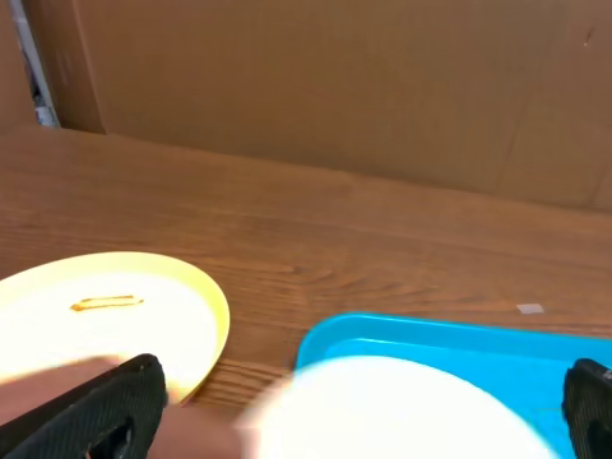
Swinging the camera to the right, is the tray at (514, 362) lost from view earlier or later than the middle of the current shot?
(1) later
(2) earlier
(1) later
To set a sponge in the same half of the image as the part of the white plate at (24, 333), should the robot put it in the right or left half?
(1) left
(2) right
(1) left
